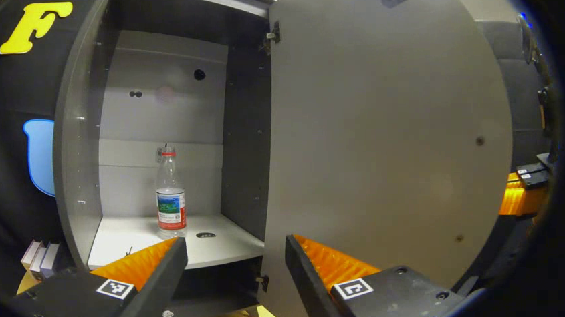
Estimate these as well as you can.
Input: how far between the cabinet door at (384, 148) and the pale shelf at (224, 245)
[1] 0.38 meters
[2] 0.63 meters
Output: [1]
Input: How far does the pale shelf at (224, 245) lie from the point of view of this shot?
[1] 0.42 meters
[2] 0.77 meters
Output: [1]
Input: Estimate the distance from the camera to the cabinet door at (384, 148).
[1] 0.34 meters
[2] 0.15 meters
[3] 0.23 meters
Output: [3]
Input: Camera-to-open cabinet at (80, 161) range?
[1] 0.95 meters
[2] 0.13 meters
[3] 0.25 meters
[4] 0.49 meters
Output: [3]
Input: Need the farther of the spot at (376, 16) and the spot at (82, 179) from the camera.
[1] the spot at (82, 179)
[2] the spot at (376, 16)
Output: [1]
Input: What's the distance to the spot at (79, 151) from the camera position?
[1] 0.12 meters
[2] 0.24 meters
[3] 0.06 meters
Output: [2]
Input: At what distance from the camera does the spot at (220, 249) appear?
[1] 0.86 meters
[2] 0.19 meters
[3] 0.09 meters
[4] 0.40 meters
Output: [4]
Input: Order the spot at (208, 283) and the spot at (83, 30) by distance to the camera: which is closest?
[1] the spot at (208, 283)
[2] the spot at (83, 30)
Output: [2]
